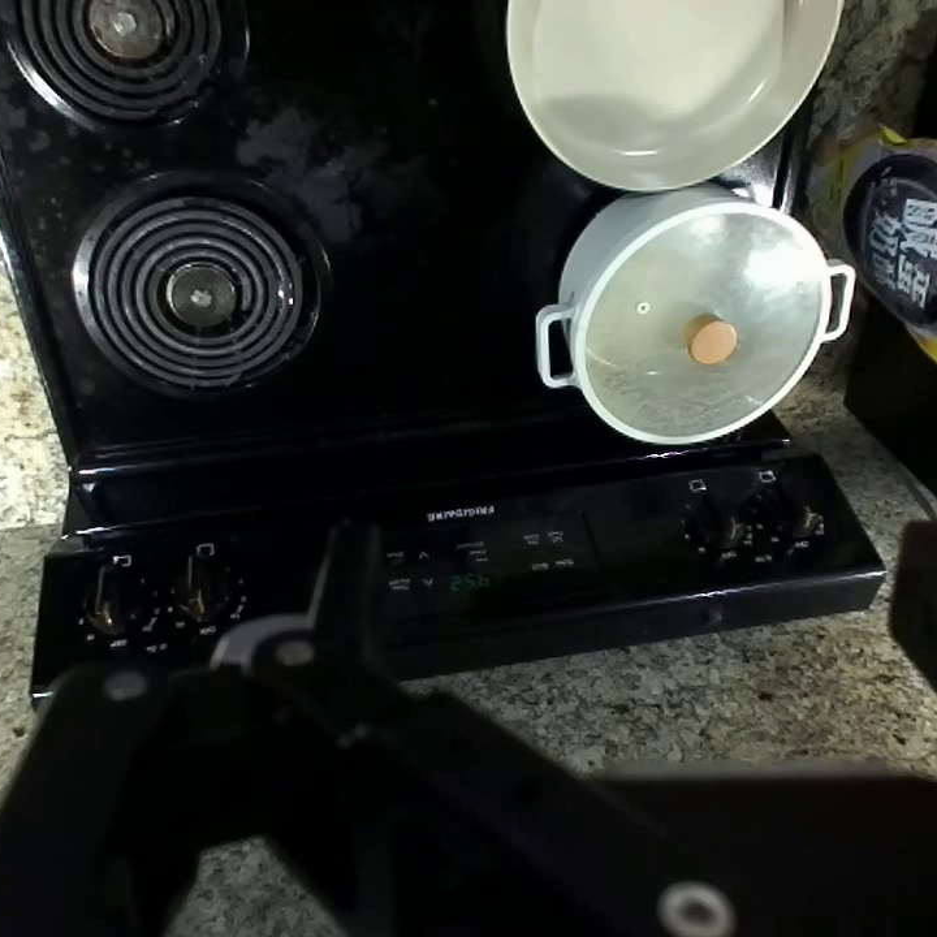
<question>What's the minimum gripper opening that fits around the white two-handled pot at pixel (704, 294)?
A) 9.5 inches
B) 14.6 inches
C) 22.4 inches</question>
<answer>A</answer>
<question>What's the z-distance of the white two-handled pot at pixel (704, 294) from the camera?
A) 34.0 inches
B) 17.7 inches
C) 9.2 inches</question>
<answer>A</answer>
